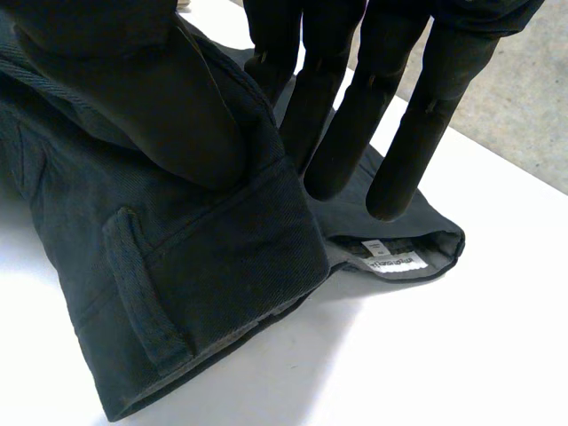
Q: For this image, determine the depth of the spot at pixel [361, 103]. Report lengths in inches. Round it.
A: 5 inches
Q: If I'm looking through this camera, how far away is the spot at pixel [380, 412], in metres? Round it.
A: 0.18 metres
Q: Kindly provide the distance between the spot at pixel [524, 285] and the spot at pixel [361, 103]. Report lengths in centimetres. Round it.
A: 28 centimetres
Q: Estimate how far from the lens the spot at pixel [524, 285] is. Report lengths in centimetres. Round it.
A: 31 centimetres
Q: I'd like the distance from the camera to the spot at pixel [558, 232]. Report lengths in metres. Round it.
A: 0.44 metres
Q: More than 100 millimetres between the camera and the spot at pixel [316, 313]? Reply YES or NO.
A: YES
